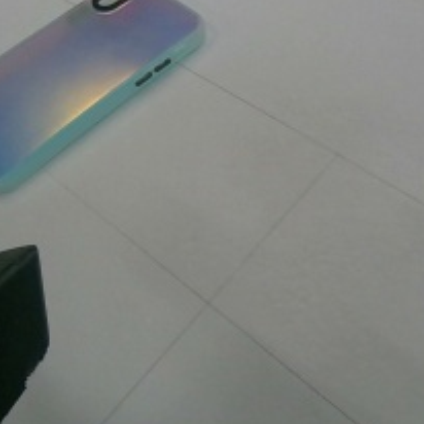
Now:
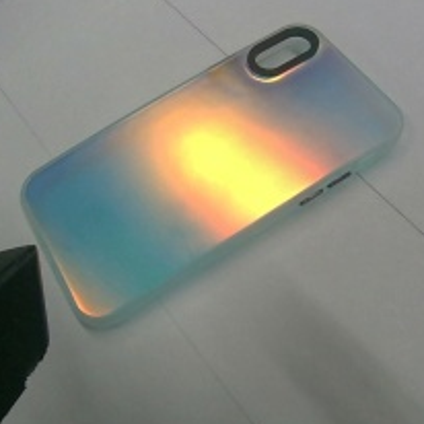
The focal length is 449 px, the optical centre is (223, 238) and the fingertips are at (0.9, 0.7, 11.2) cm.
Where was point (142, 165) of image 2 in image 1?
[18, 81]
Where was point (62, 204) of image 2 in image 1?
out of view
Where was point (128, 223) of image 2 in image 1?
[11, 118]
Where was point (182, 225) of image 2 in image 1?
[49, 111]
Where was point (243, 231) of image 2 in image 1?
[95, 106]
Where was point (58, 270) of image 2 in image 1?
out of view
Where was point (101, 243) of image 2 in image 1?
out of view
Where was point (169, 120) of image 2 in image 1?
[37, 50]
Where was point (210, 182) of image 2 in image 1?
[68, 82]
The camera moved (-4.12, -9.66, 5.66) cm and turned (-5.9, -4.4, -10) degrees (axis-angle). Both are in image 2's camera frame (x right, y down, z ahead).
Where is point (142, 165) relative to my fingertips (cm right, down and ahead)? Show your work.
Match in image 1: (18, 81)
Lens distortion: small
With the camera's turn undone = (18, 81) rotated by (5.9, 4.4, 10) degrees = (84, 1)
Parallax in y = 1 - 165 = -164 px
Pixels from centre = 1 - 238 = -237 px
Depth = (focal length * move down - pixels from centre * move ahead) / parallax = (449 * (-9.66) - (-237) * 5.66) / (-164) = (-4337.34 - (-1341.42)) / (-164) = -2995.92 / (-164) = 18.3 cm
Right of the camera = (x - centre x) * depth / focal length = (142 - 223) * 18.3 / 449 = -3.3 cm
Down from the camera = (y - centre y) * depth / focal length = (165 - 238) * 18.3 / 449 = -3.0 cm
From the fingertips = (right, down, depth) - fingertips = (-3.3, -3.0, 18.3) - (0.9, 0.7, 11.2) = (-4.2, -3.7, 7.1) cm
Would the fingertips close on that exact spot? no
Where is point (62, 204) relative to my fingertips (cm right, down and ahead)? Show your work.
Match in image 1: out of view, so can't triangulate
Depth by eye ≈ 17.9 cm
Right of the camera = (x - centre x) * depth / focal length = (62 - 223) * 17.9 / 449 = -6.4 cm
Down from the camera = (y - centre y) * depth / focal length = (204 - 238) * 17.9 / 449 = -1.4 cm
From the fingertips = (right, down, depth) - fingertips = (-6.4, -1.4, 17.9) - (0.9, 0.7, 11.2) = (-7.3, -2.1, 6.7) cm
Would the fingertips close on that exact spot? no
